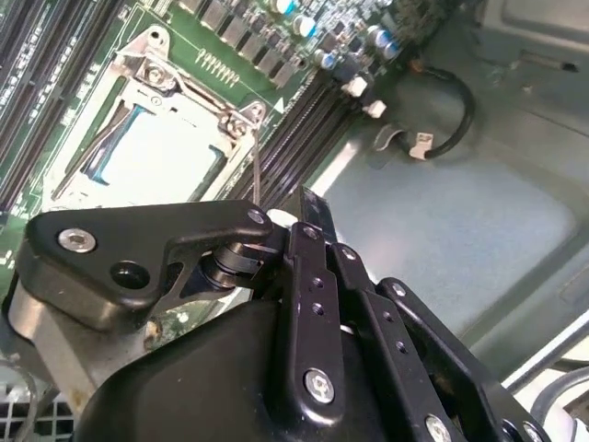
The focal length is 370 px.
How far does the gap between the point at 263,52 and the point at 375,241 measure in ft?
0.356

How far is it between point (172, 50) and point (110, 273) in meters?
0.120

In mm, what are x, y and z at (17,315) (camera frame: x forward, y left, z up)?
(68, 52, -18)

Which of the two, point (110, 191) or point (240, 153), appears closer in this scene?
point (110, 191)

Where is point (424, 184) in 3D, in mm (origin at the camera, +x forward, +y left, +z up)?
(186, -67, 18)

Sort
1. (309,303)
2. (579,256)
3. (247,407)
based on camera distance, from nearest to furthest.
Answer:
1. (247,407)
2. (309,303)
3. (579,256)

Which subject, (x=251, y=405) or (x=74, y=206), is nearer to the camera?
(x=251, y=405)

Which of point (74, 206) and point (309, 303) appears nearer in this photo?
point (309, 303)

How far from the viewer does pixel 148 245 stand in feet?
0.253

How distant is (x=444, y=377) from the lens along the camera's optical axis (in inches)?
3.72

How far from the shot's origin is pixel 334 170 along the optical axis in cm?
22.8

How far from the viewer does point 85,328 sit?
6.5cm

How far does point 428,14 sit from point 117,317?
0.693 feet

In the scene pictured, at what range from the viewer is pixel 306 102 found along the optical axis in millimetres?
194

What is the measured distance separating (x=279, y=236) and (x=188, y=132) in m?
0.082

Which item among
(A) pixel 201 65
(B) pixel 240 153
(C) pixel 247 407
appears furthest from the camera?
(B) pixel 240 153

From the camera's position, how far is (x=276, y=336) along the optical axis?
7.8 cm

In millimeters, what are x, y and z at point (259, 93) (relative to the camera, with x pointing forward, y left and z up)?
(181, 17, 63)

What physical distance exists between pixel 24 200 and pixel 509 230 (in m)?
0.212

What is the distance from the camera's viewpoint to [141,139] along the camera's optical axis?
16.3 centimetres

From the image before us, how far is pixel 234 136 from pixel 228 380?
0.140 meters

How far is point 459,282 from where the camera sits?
158 mm

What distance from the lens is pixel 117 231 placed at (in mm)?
76
